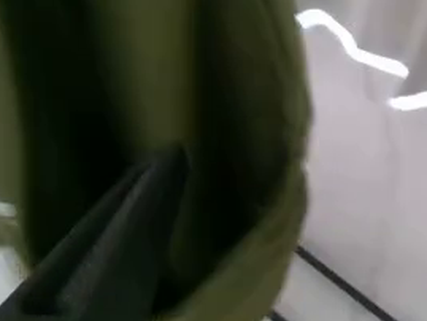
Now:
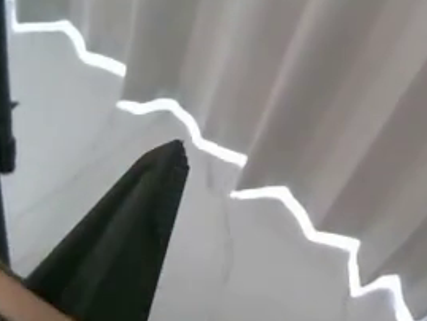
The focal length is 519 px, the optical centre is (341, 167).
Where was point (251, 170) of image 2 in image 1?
[412, 80]
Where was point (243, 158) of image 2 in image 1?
[404, 70]
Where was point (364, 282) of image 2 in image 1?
out of view
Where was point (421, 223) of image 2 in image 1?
out of view
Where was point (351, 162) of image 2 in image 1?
out of view
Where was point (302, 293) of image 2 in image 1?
out of view
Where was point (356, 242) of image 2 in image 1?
out of view
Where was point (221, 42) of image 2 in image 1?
out of view
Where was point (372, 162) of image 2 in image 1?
out of view
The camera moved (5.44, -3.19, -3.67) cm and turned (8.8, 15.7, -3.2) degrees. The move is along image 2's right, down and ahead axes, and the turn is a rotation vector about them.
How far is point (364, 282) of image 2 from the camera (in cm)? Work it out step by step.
Match in image 1: out of view, so can't triangulate
Depth ≈ 140.9 cm
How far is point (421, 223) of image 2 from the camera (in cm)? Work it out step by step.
Match in image 1: out of view, so can't triangulate
Depth ≈ 126.2 cm
